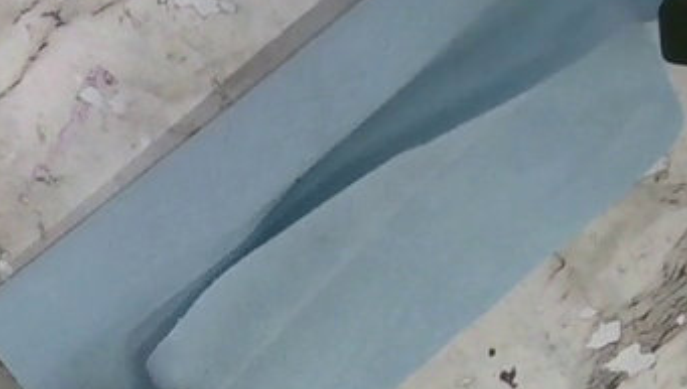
Between point [667, 323] and point [546, 25], the nearer to the camera turns out to be point [546, 25].
The camera is separated from the cloth at [359, 216] by 168 mm.
The distance between the lens and point [200, 19] is 153 mm.
Taking point [73, 176] as the reference, point [524, 125] is farther away by 31 mm.
The estimated depth of point [565, 265] from the camera is 196 mm.
